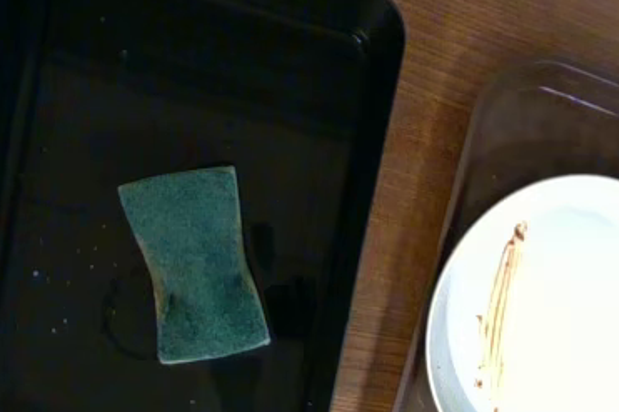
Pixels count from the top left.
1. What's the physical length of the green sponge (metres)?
roughly 0.089 m
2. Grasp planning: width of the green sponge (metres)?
roughly 0.046 m
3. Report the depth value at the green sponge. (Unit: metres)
roughly 0.255 m
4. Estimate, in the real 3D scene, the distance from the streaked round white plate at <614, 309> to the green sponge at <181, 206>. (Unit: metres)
roughly 0.263 m
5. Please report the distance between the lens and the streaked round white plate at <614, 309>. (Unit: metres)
roughly 0.338 m
